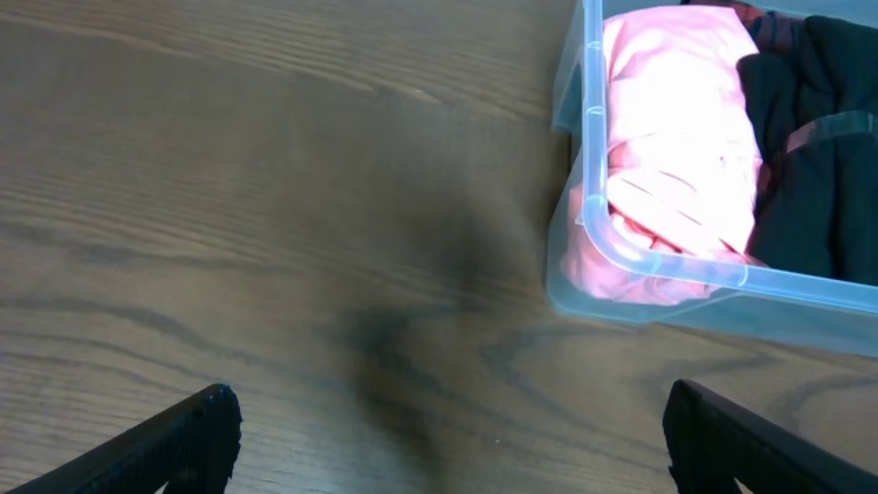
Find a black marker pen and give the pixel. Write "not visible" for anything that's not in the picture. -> not visible
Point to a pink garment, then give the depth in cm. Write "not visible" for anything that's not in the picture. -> (x=681, y=151), 24.5 cm
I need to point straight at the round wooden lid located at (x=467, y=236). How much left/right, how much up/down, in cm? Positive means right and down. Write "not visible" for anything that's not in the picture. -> not visible
